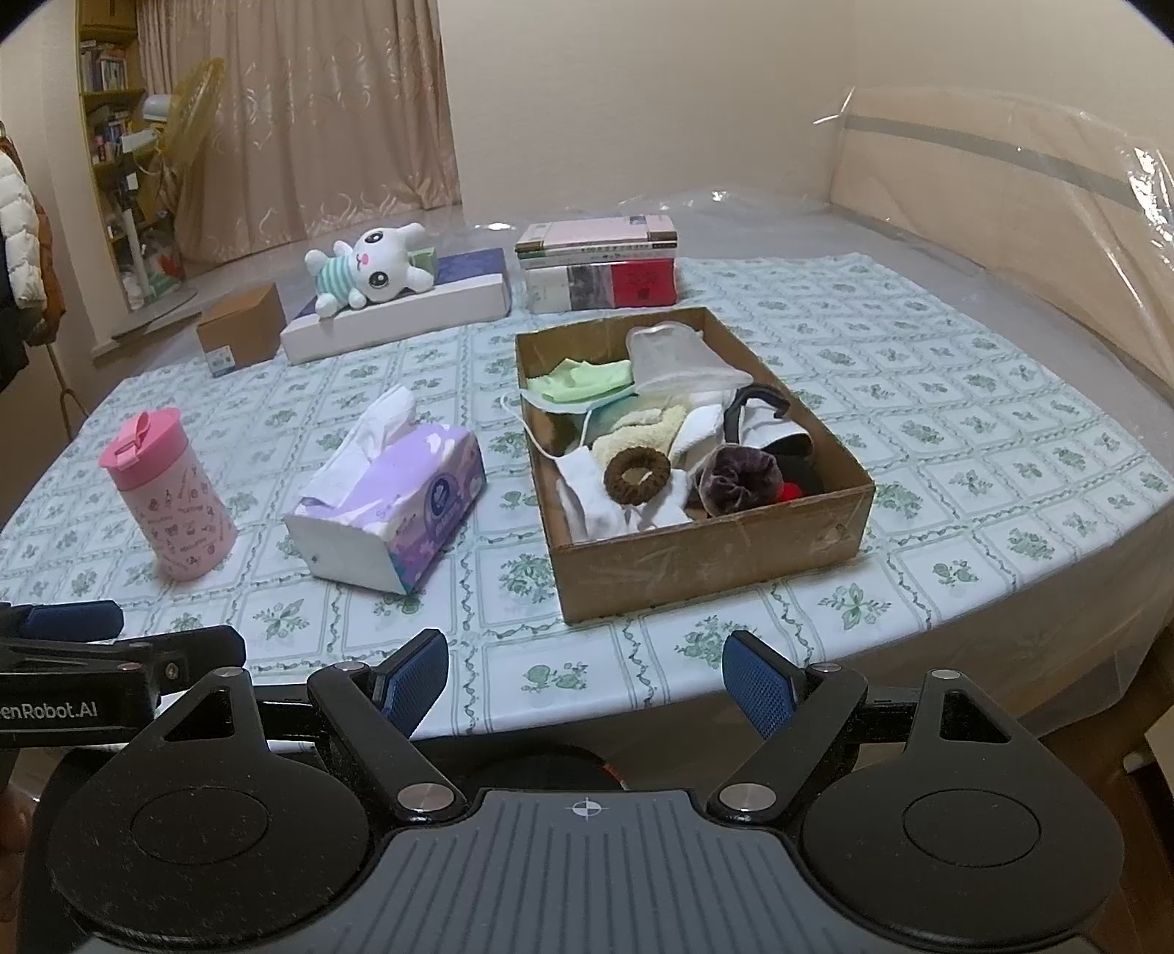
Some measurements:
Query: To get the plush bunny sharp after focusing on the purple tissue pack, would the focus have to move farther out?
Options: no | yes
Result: yes
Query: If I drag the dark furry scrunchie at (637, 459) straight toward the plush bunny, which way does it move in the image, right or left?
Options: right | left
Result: left
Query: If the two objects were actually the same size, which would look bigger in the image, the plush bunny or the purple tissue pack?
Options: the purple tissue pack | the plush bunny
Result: the purple tissue pack
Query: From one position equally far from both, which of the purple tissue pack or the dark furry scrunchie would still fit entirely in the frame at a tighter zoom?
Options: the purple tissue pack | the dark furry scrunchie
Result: the dark furry scrunchie
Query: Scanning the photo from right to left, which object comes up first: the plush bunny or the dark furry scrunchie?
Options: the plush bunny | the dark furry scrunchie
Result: the dark furry scrunchie
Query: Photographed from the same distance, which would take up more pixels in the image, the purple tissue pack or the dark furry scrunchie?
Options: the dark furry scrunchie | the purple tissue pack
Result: the purple tissue pack
